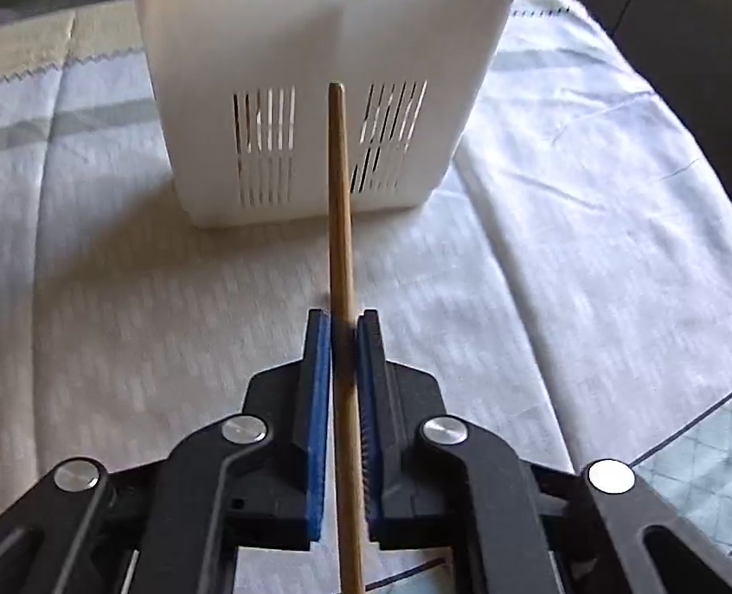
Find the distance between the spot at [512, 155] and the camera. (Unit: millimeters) Approximately 310 millimeters.
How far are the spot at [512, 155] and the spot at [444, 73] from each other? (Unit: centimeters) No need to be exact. Close to 14 centimeters.
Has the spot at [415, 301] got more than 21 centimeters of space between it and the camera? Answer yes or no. Yes
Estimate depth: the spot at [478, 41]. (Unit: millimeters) Depth: 174 millimeters.
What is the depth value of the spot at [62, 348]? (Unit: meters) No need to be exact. That's 0.22 meters.
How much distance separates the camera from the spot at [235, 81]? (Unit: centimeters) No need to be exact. I'd say 17 centimeters.
